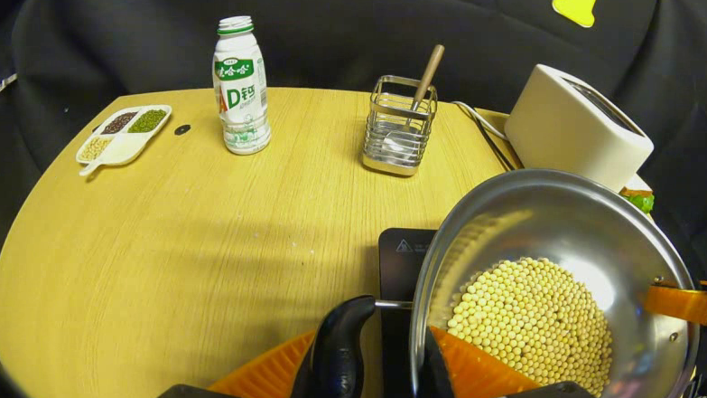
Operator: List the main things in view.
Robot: Table, bottle, divided dish, utensil holder, white appliance, metal pan, yellow beans, orange gripper fingers
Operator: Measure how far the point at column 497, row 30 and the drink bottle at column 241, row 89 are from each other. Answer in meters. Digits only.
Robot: 0.516
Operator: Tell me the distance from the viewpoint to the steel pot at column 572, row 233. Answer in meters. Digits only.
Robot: 0.203
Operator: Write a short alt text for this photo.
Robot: Metal pan of yellow beans on a tabletop
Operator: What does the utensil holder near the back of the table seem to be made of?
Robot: Shiny metal
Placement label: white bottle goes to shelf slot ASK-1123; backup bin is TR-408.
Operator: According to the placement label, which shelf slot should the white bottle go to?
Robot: ASK-1123
